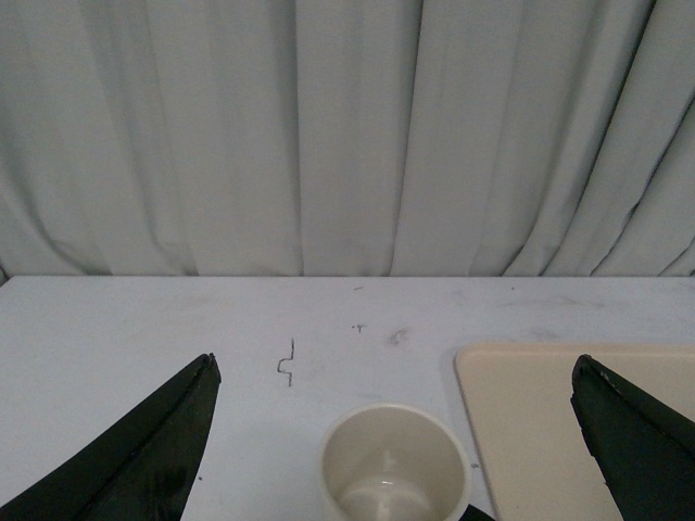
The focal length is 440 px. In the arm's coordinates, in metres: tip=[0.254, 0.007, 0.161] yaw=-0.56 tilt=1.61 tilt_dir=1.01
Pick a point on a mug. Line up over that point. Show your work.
Mug: pixel (393, 466)
Spot straight below the gripper: below the image
Gap right in the image ≈ 0.035 m
Gap up in the image ≈ 0.145 m
Image right, in the arm's axes = (cos(yaw), sin(yaw)) = (cos(-0.56), sin(-0.56)) = (0.847, -0.531)
Image up, in the arm's axes = (-sin(yaw), cos(yaw)) = (0.531, 0.847)
Move = gap right × image right + gap up × image up = 0.035 × (0.847, -0.531) + 0.145 × (0.531, 0.847) = (0.107, 0.104) m
Target = tip + move = (0.254, 0.007) + (0.107, 0.104) = (0.361, 0.111) m
Distance to move = √(0.107² + 0.104²) = 0.149 m
Lined up to begin with (within 0.02 m)? 0.149 ≥ 0.02, so no
